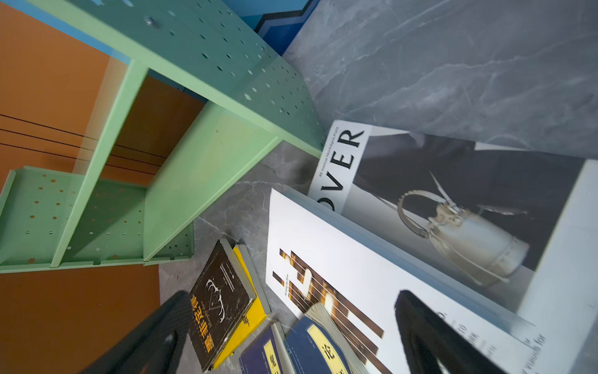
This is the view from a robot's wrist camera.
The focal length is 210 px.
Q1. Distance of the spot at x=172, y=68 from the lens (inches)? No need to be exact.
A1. 6 in

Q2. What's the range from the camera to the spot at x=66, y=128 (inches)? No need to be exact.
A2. 18 in

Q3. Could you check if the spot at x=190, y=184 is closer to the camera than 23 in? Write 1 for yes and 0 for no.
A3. 1

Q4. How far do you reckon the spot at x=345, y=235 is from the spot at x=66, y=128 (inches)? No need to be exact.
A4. 24 in

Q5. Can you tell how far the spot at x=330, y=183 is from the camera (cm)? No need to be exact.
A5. 30 cm

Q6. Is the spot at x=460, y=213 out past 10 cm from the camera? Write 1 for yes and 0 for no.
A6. 1

